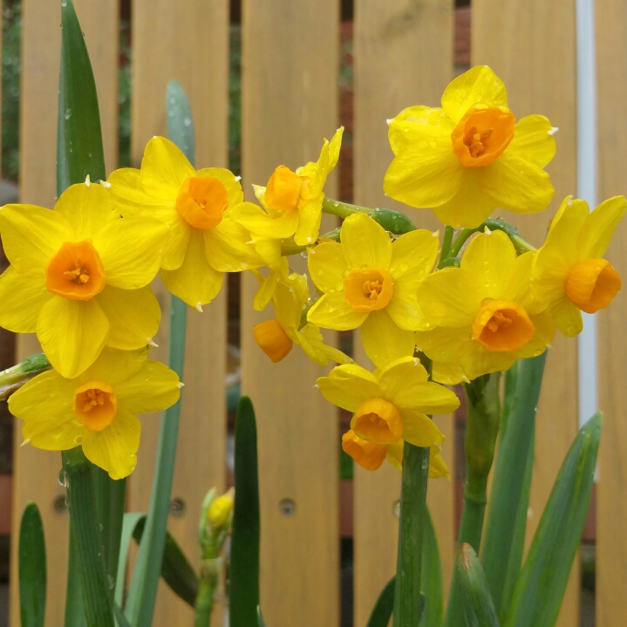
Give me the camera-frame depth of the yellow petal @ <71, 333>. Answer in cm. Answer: roughly 20.6 cm
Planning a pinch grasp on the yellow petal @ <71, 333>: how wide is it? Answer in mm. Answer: roughly 17 mm
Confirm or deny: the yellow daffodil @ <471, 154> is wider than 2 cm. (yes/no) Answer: yes
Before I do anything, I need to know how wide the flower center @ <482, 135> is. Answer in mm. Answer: roughly 17 mm
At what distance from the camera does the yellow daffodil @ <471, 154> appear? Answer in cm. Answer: roughly 21.2 cm
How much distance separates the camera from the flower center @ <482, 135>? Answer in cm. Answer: roughly 21.3 cm
